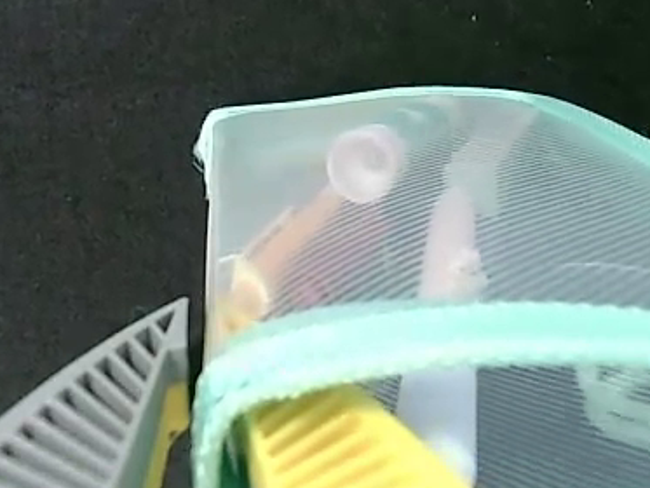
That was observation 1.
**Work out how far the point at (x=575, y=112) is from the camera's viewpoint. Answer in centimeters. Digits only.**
29.7

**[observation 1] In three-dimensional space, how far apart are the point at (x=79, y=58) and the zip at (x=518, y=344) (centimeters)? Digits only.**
22.8

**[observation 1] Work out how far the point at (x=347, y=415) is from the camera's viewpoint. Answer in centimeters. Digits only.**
9.9

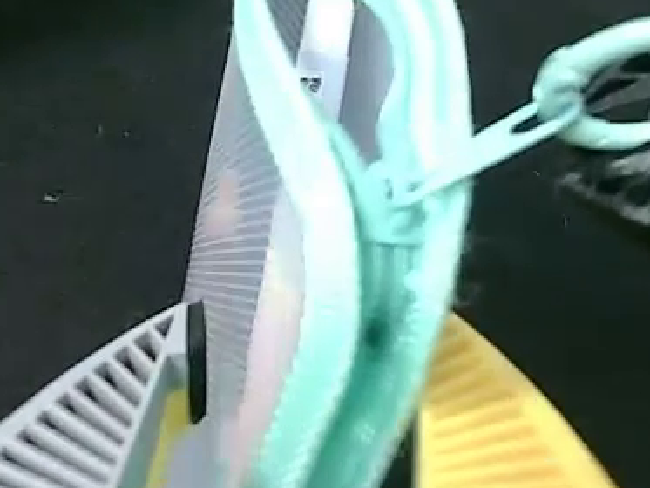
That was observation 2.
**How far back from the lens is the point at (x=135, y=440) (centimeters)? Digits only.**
10.0

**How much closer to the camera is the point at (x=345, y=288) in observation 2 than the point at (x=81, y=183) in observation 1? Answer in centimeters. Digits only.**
16.9

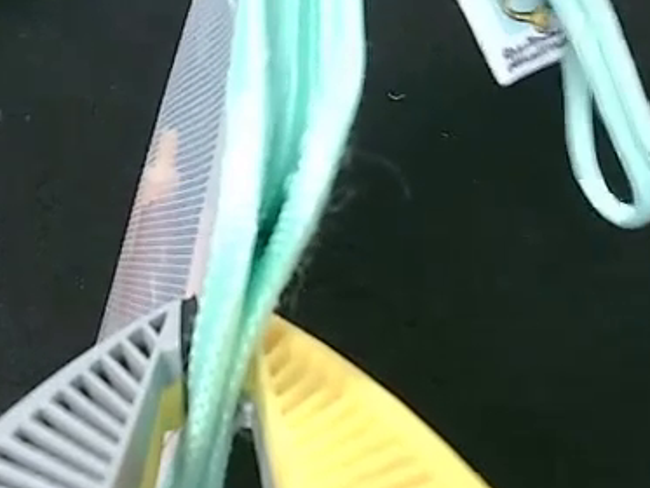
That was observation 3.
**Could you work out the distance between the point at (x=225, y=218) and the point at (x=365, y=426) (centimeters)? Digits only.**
3.9

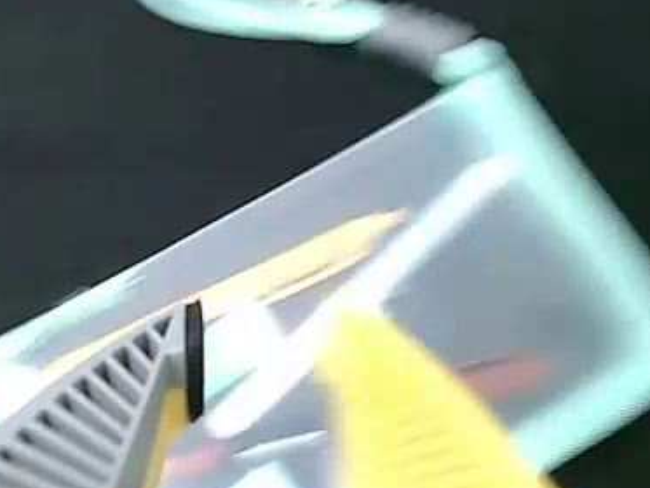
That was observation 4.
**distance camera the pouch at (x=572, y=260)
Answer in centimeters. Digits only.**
28.3

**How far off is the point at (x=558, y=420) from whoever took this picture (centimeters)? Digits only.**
27.2

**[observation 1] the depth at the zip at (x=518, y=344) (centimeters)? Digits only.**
9.6

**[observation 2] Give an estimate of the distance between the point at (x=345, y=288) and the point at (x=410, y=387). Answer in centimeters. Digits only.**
1.6

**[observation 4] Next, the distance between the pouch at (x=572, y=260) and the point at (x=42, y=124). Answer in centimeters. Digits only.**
19.1

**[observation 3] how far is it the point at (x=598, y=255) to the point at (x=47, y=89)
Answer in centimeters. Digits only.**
27.1

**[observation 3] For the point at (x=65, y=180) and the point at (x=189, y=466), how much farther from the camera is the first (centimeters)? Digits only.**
23.2

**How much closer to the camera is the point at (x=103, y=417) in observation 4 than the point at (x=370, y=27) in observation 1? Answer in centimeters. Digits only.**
18.8

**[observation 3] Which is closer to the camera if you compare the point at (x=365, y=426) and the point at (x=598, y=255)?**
point at (x=365, y=426)

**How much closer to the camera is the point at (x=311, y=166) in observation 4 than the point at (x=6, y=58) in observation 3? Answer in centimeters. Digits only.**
11.1

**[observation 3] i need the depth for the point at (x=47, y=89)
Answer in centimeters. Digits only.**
38.2

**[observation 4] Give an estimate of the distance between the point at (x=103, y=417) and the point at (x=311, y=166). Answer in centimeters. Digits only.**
18.7

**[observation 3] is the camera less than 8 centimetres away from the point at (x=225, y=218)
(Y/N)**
N.

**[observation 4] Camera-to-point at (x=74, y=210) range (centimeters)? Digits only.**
26.9

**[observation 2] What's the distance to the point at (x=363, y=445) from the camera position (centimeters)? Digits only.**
11.5

